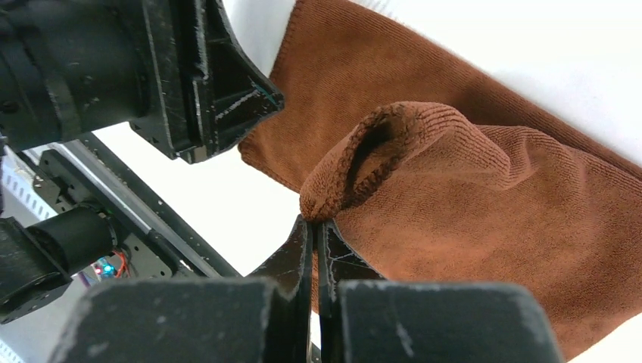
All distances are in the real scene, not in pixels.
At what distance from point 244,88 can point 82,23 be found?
0.287ft

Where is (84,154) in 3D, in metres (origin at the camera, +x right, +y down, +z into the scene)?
(-0.255, -0.031, 0.353)

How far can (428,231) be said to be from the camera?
0.792 ft

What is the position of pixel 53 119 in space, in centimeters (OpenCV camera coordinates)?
(-10.4, -2.5, 12.7)

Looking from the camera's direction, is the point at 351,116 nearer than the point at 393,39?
No

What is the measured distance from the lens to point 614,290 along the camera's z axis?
0.218 meters

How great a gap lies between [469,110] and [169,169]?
271 millimetres

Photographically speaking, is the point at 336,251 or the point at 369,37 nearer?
the point at 336,251

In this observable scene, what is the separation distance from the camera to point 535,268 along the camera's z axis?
0.761 ft

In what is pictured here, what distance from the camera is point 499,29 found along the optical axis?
19.8cm

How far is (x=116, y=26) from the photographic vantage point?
136mm

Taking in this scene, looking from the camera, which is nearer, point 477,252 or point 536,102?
point 536,102

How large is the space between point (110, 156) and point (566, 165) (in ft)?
1.315

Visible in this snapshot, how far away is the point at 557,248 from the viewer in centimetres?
22.4

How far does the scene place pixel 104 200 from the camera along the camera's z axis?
358mm

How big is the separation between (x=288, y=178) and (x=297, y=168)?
0.013 metres

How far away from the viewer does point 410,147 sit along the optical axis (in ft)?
0.425
